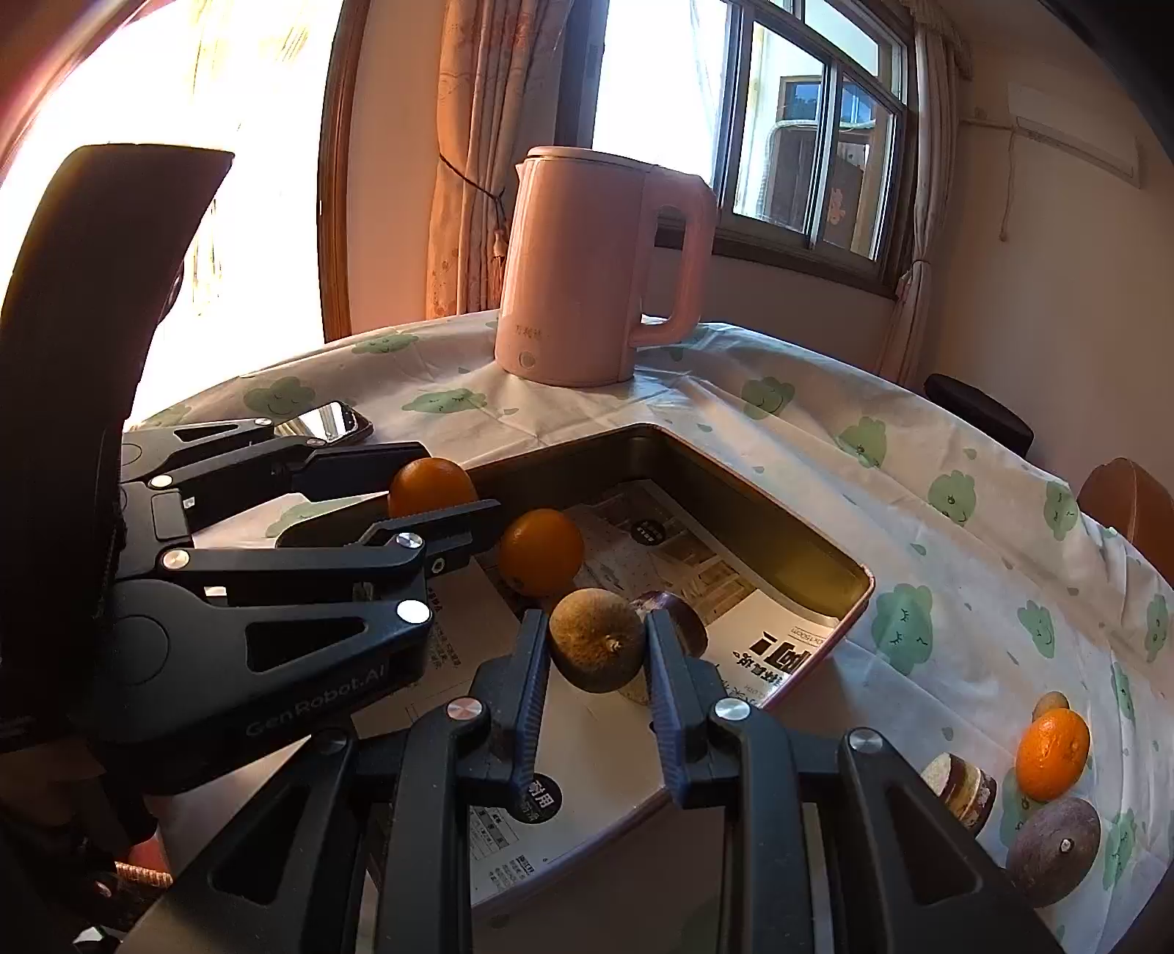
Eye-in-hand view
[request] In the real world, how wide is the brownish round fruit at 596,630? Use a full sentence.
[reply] The physical width of the brownish round fruit at 596,630 comes out to 2.3 centimetres.
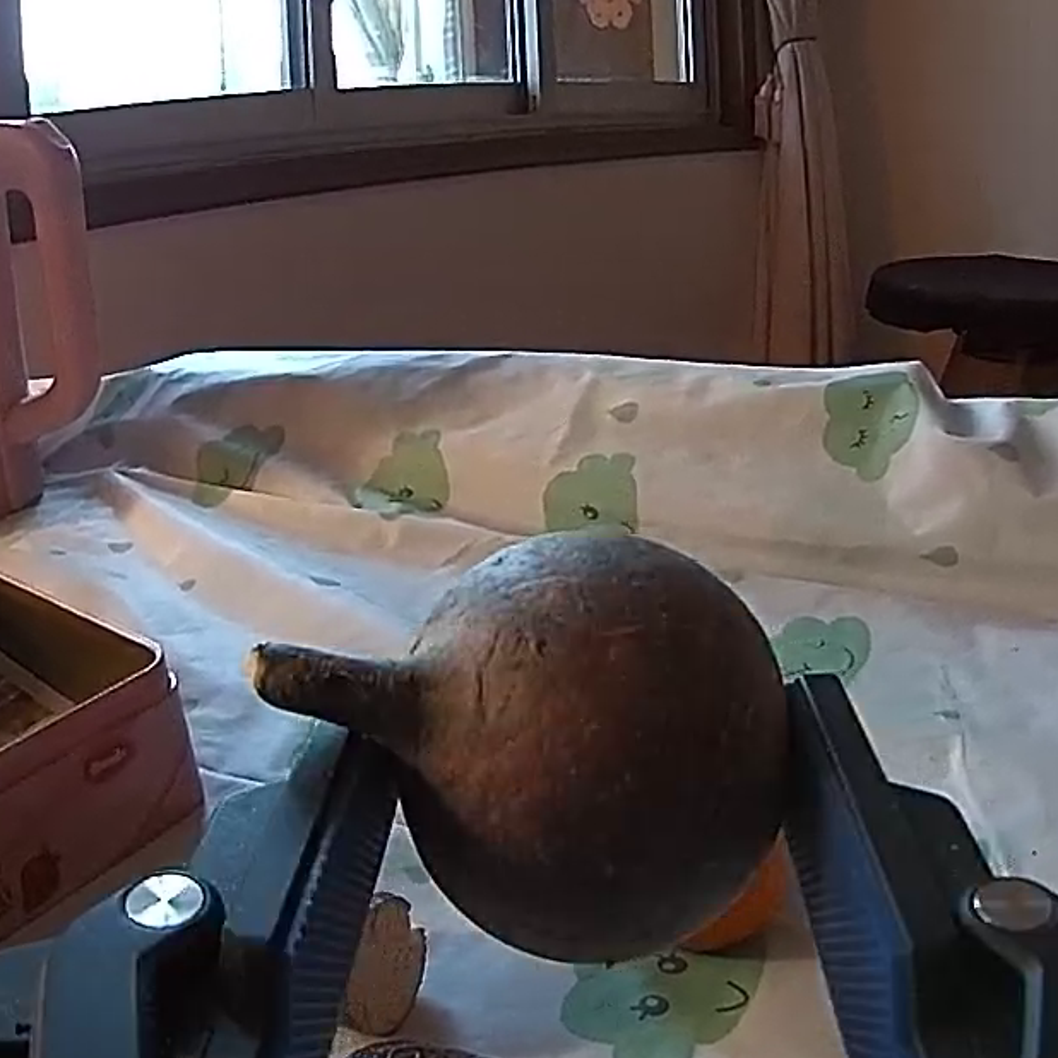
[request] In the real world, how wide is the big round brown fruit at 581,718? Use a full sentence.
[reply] The physical width of the big round brown fruit at 581,718 comes out to 4.1 centimetres.
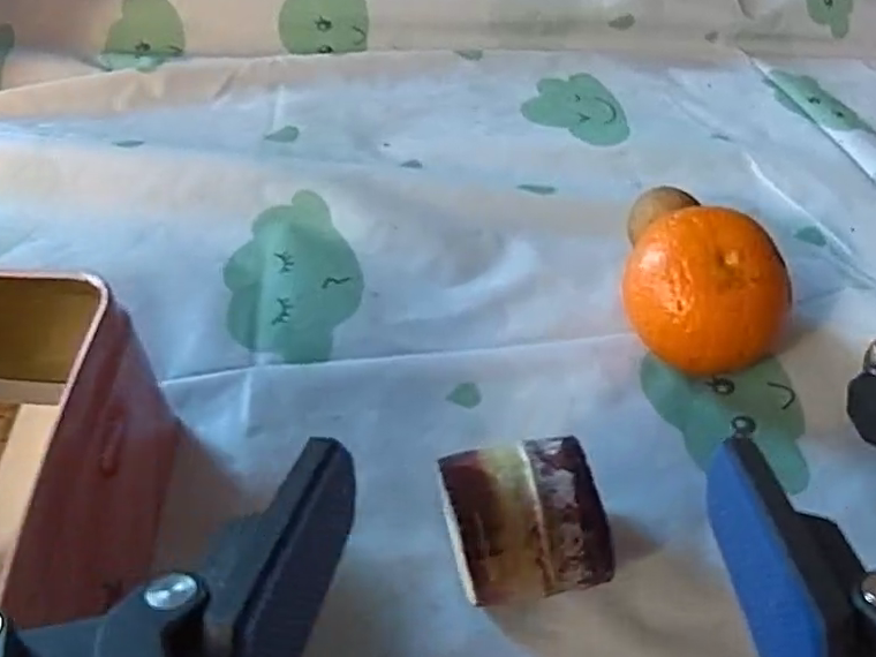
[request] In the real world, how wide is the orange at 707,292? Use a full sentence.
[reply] The physical width of the orange at 707,292 comes out to 4.5 centimetres.
